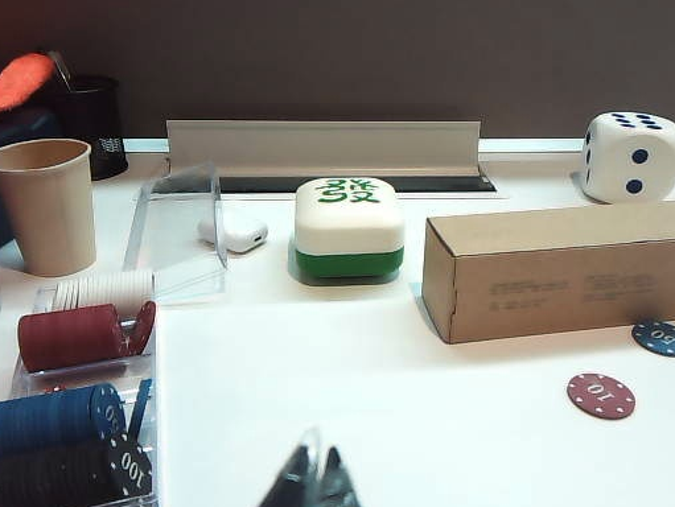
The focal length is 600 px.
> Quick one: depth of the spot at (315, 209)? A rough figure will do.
463 millimeters.
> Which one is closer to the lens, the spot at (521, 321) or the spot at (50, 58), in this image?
the spot at (521, 321)
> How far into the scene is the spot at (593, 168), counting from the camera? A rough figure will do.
About 611 millimeters from the camera.
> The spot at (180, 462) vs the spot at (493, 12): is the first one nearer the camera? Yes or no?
Yes
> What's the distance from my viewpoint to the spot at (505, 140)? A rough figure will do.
Looks like 760 millimeters.
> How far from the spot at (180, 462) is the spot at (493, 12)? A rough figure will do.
Roughly 581 millimeters in a straight line.
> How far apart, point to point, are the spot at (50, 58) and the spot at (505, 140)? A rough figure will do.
I'd say 543 millimeters.
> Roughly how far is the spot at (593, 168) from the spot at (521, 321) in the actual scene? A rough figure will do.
Roughly 285 millimeters.
